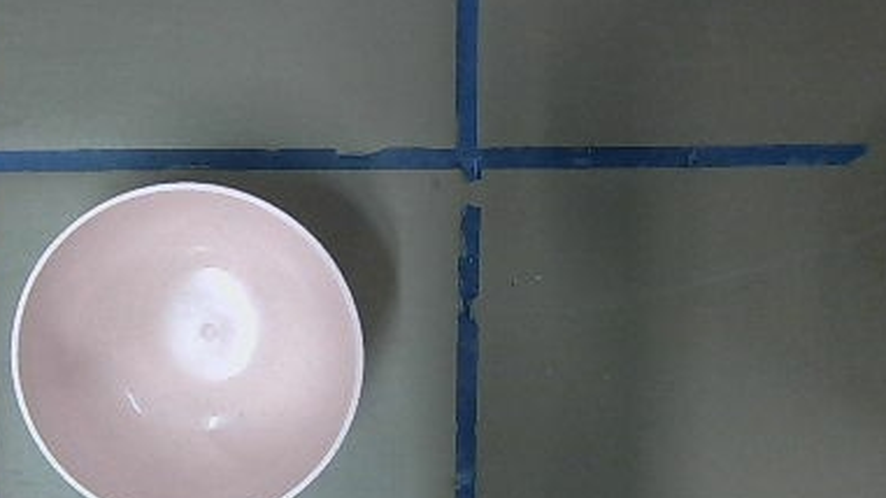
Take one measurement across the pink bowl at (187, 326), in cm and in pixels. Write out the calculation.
Real span: about 14.9 cm
Edge pixels: (12, 356), (361, 356)
Apparent span = 361 - 12 = 349 px
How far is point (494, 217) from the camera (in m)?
0.51
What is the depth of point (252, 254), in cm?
49.8
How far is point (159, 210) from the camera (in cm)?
47.5
